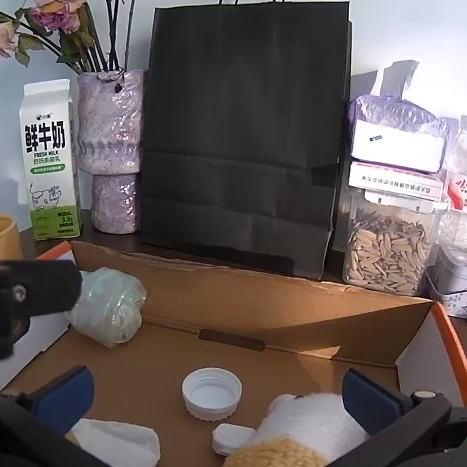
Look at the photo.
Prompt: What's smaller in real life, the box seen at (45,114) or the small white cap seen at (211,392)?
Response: small white cap

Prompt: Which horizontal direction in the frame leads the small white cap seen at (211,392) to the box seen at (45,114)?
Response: left

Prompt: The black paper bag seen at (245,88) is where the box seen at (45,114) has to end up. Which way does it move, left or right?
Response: right

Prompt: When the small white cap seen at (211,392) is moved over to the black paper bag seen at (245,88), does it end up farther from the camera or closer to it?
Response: farther

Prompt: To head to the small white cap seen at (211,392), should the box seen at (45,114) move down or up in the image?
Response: down

